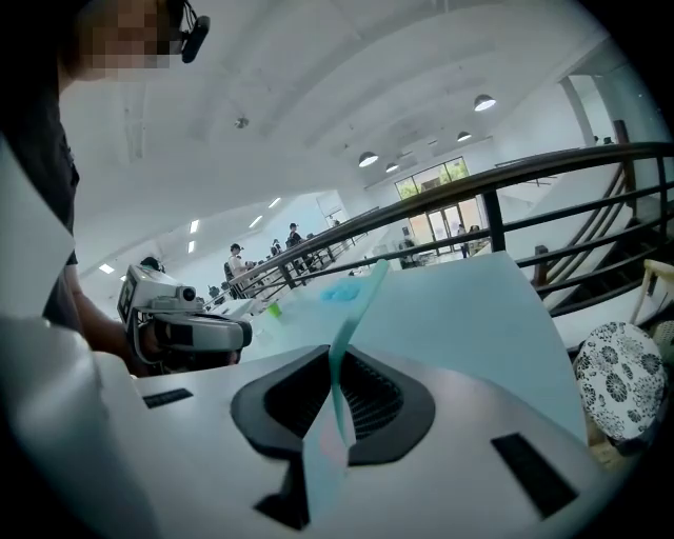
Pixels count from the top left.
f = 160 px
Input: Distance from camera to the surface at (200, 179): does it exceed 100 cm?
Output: Yep.
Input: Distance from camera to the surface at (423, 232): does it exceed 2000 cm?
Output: Nope.
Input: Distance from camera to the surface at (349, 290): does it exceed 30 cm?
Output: Yep.
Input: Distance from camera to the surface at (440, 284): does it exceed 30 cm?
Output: Yep.
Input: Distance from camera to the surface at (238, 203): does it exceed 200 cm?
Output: Yep.
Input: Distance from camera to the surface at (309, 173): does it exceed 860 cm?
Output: Nope.
